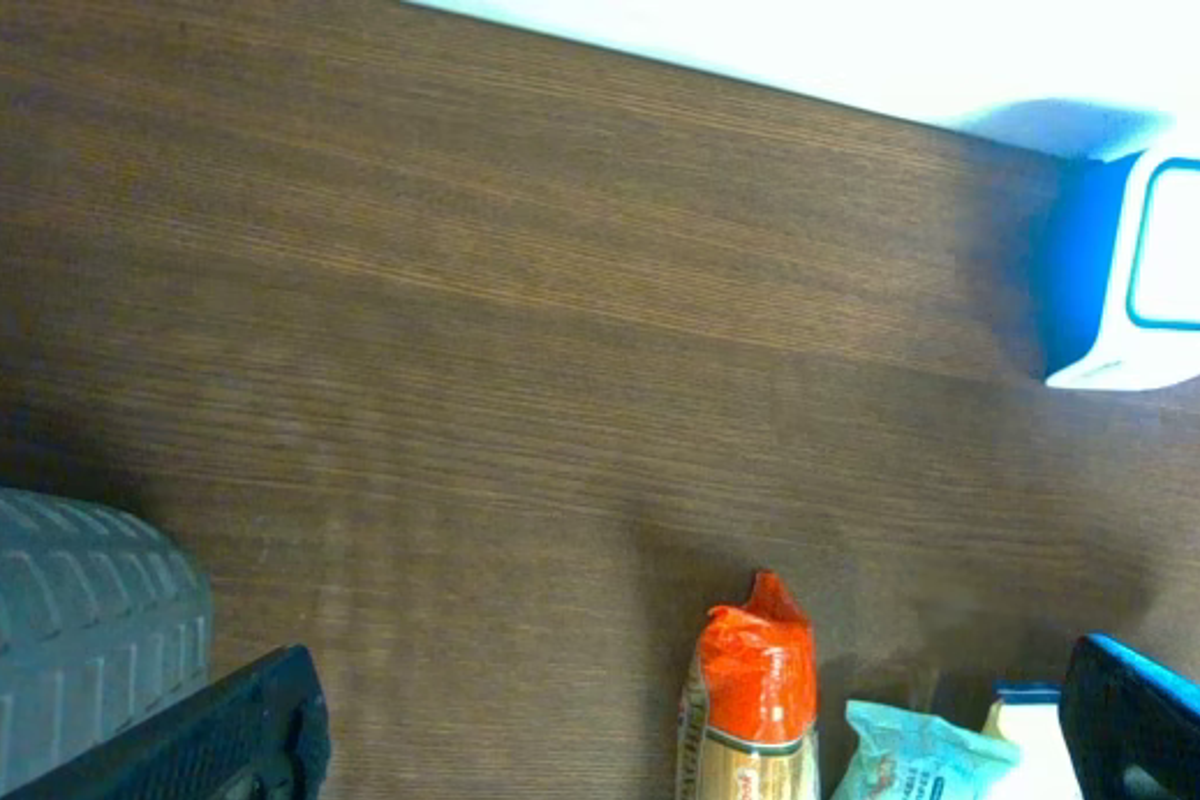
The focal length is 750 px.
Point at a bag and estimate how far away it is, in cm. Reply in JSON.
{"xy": [750, 701], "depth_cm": 33.2}
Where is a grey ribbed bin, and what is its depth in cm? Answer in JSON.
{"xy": [82, 593], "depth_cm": 23.2}
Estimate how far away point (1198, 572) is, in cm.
46.1
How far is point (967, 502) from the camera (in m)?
0.432
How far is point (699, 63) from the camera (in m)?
0.426
